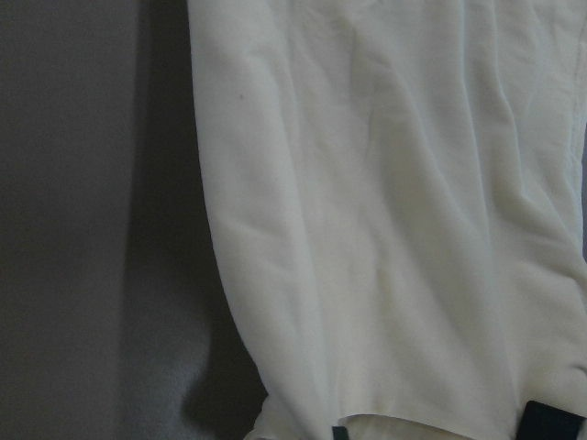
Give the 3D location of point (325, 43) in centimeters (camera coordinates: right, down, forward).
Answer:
(1.4, -8.1, 19.2)

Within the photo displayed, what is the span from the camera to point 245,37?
162 mm

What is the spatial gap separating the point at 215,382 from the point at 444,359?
104 millimetres

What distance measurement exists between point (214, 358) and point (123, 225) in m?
0.071

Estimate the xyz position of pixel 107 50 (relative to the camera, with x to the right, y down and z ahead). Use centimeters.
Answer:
(-7.2, -6.6, 16.4)

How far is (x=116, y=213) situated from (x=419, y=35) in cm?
17.0

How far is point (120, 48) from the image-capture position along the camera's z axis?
16.5cm

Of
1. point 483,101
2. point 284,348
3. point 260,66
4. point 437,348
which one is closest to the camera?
point 284,348

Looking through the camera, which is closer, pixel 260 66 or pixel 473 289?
pixel 260 66

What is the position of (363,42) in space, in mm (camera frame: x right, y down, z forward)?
(32, -84, 199)

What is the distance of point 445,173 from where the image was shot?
21.7 centimetres

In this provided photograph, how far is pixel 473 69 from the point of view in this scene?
0.235 meters

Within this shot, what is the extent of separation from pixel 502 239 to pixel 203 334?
16.6cm

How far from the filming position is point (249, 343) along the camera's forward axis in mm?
148

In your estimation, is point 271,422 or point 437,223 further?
point 437,223

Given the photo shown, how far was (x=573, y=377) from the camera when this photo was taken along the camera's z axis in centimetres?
21.7

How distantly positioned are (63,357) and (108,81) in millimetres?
109

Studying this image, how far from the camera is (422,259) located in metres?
0.202

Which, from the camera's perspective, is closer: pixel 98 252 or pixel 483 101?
pixel 98 252

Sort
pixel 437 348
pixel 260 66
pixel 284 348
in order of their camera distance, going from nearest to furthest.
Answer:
pixel 284 348 → pixel 260 66 → pixel 437 348

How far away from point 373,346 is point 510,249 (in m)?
0.101

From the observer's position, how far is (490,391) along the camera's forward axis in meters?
0.201

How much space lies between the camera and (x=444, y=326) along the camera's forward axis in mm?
198
